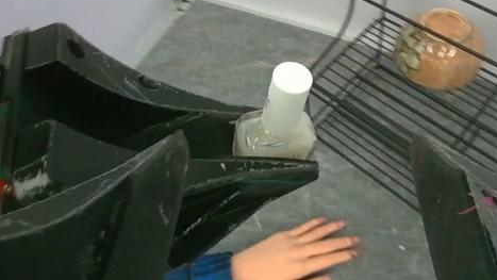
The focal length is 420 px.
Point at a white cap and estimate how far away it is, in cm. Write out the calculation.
Position in the image: (292, 78)
Opposite edges: (268, 93), (305, 105)
Apparent size = sqrt((305 - 268)^2 + (105 - 93)^2) = 39 px
True size ≈ 1.5 cm
Distance = focal length * true size / apparent size = 420 * 1.5 / 39 = 16.2 cm
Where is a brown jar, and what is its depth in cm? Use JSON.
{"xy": [429, 60], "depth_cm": 57.0}
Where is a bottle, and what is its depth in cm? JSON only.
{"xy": [276, 131], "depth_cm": 17.8}
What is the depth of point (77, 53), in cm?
15.3
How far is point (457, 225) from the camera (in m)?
0.11
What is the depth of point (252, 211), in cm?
19.8
